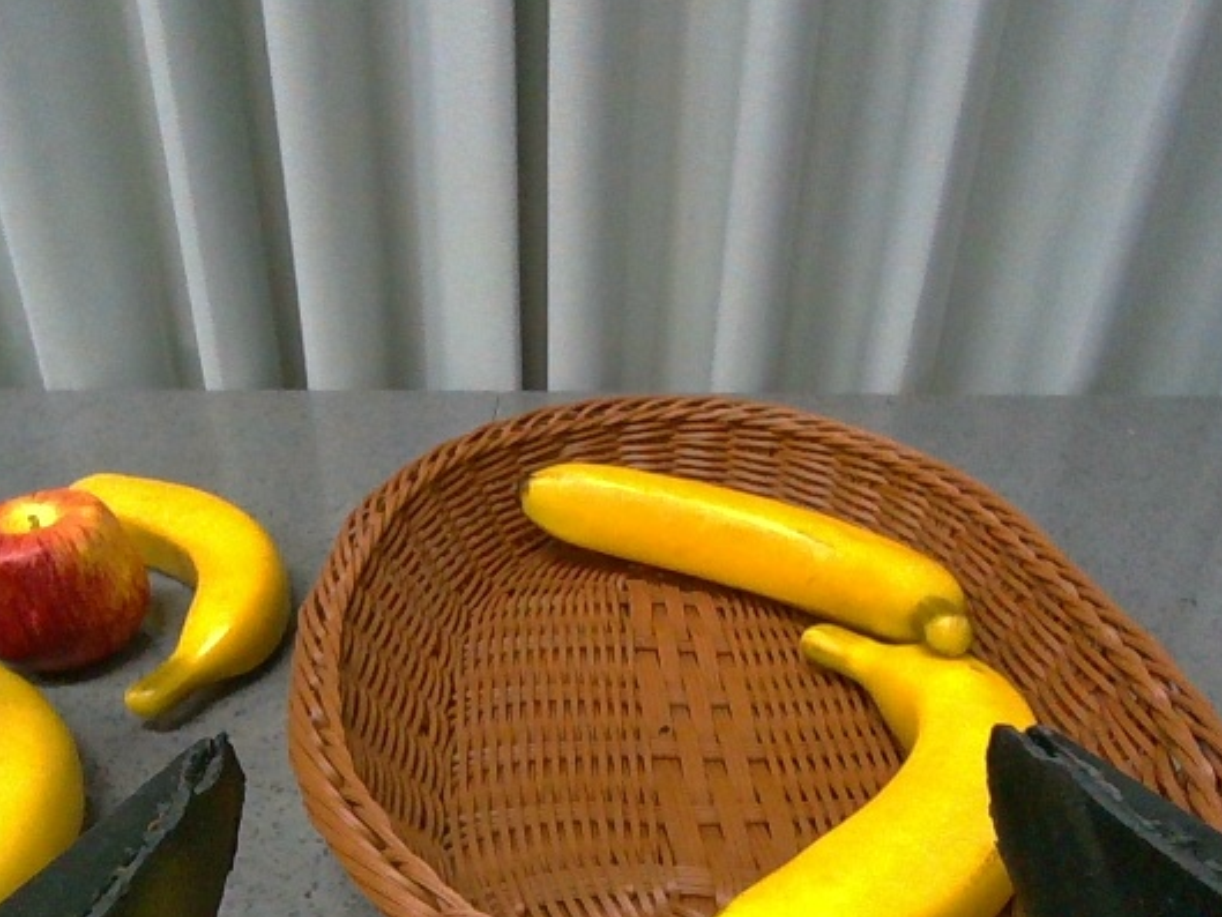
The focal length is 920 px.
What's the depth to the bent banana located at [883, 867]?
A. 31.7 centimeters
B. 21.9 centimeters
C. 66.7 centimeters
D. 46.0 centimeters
B. 21.9 centimeters
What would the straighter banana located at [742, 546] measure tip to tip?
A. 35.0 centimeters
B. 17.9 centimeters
B. 17.9 centimeters
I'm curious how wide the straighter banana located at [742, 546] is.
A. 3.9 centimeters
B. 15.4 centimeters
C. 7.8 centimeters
A. 3.9 centimeters
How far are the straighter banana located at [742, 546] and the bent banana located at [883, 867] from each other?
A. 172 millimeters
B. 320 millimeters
A. 172 millimeters
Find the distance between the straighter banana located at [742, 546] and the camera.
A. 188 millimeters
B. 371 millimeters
B. 371 millimeters
